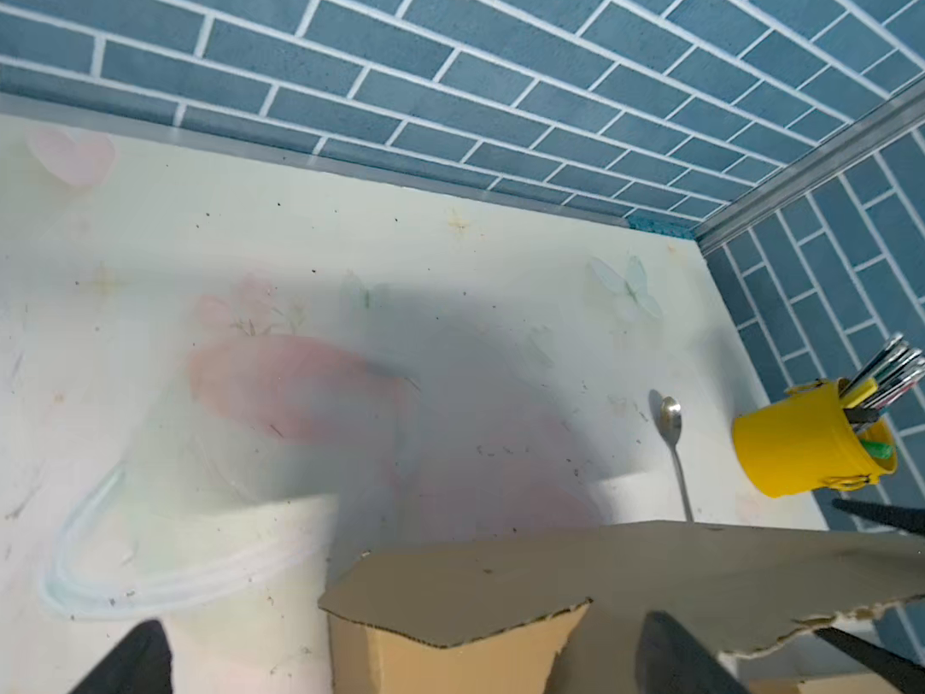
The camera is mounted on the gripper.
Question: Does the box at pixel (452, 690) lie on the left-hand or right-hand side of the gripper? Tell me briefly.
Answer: My answer: right.

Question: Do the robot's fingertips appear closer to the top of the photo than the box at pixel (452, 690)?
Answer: Yes.

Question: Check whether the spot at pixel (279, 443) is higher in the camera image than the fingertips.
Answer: Yes.

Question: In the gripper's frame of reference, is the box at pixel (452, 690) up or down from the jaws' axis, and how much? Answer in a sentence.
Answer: Moving 11.2 inches down aligns it.

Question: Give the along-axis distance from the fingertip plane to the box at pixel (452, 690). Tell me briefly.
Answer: Still 6.6 inches.

